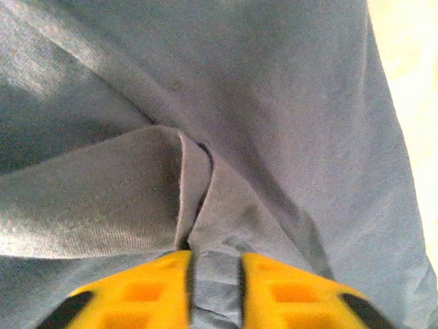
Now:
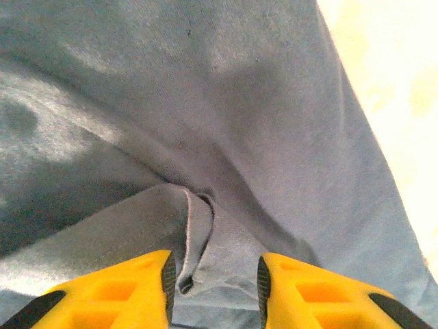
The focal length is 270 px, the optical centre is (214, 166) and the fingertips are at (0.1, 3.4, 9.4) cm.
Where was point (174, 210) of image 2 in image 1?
[166, 156]
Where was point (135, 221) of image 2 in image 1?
[117, 168]
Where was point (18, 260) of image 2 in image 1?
out of view
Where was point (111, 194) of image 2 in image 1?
[88, 135]
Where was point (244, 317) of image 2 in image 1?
[235, 294]
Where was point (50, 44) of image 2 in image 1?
out of view
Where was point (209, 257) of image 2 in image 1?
[207, 215]
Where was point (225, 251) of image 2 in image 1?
[225, 209]
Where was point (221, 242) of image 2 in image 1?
[220, 198]
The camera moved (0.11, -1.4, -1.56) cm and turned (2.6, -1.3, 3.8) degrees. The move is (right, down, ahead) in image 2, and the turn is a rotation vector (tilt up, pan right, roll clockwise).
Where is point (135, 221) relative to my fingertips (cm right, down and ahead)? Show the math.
In image 1: (117, 168)
Lens distortion: small
Without the rotation = (117, 168) rotated by (-2.6, 1.3, -3.8) degrees = (124, 186)
Parallax in y = 186 - 221 = -35 px
Pixels from centre = 186 - 166 = 20 px
Depth = (focal length * move down - pixels from centre * move ahead) / parallax = (270 * (-1.4) - 20 * (-1.56)) / (-35) = (-378 - (-31.2)) / (-35) = -346.8 / (-35) = 9.9 cm
Right of the camera = (x - centre x) * depth / focal length = (135 - 214) * 9.9 / 270 = -2.9 cm
Down from the camera = (y - centre y) * depth / focal length = (221 - 166) * 9.9 / 270 = 2.0 cm
Offset = (right, down, depth) - fingertips = (-2.9, 2.0, 9.9) - (0.1, 3.4, 9.4) = (-3.0, -1.4, 0.5) cm
Between the fingers? maybe
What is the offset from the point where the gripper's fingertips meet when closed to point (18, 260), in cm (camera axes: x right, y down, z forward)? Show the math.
In image 1: out of view, so can't triangulate
Depth: about 9.4 cm
Right of the camera = (x - centre x) * depth / focal length = (18 - 214) * 9.4 / 270 = -6.8 cm
Down from the camera = (y - centre y) * depth / focal length = (260 - 166) * 9.4 / 270 = 3.3 cm
Offset = (right, down, depth) - fingertips = (-6.8, 3.3, 9.4) - (0.1, 3.4, 9.4) = (-6.9, -0.1, 0.0) cm
Between the fingers? no
